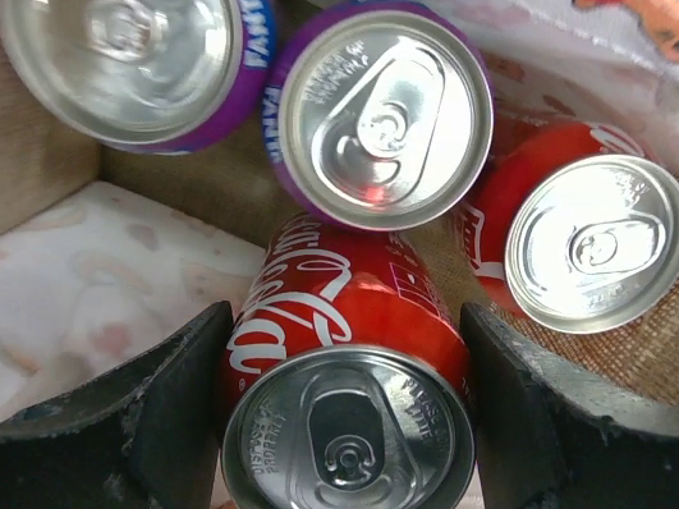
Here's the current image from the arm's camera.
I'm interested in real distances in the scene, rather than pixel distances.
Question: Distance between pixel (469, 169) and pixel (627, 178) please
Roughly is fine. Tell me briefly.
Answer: Estimated: 4 centimetres.

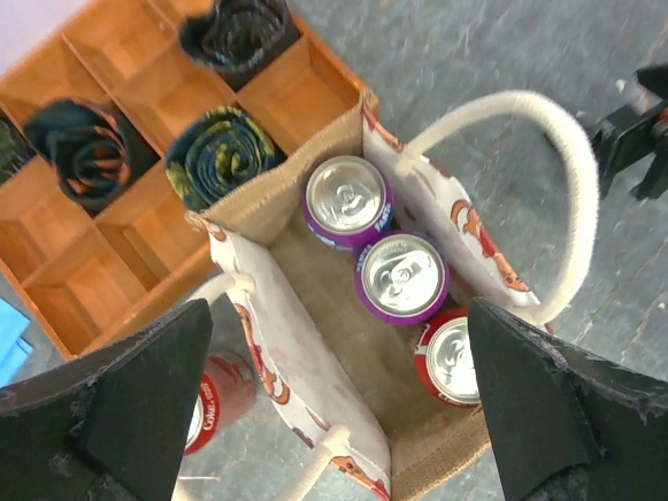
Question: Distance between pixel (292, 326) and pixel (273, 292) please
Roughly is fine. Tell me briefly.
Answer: Estimated: 3 centimetres.

